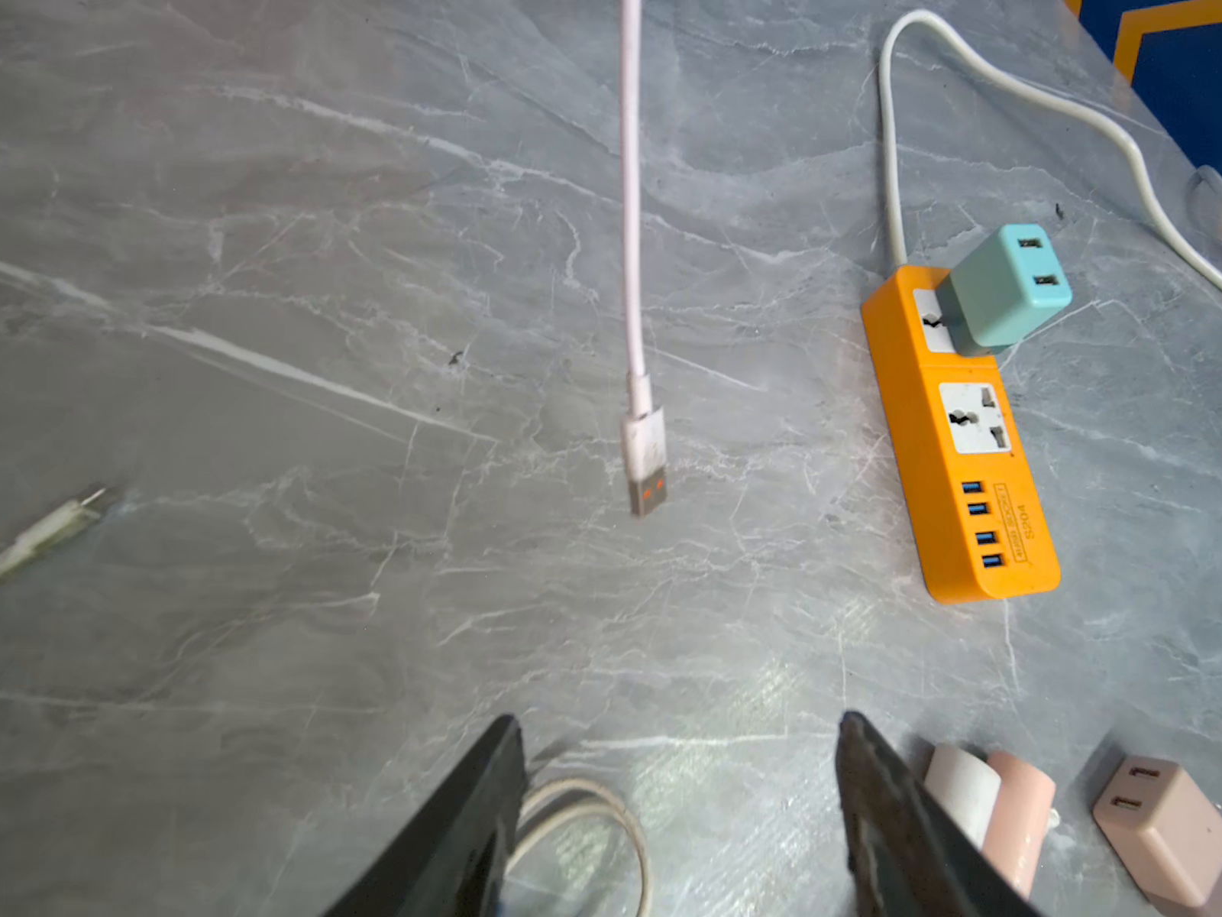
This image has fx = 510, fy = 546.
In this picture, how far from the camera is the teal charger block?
22.3cm
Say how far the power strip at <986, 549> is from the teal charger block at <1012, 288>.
10.7cm
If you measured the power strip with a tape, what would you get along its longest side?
15.6cm
